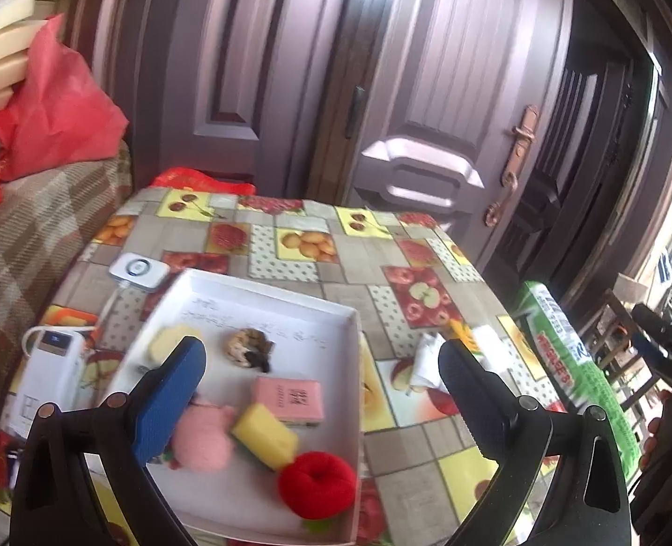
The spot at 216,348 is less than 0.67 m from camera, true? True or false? True
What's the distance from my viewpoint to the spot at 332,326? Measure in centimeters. Close to 41.1 cm.
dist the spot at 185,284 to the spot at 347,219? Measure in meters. approx 0.429 m
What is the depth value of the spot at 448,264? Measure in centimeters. About 62.6 cm.
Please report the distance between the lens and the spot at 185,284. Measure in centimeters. Approximately 36.9 cm.
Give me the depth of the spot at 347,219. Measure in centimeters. Somewhere near 69.3 cm.
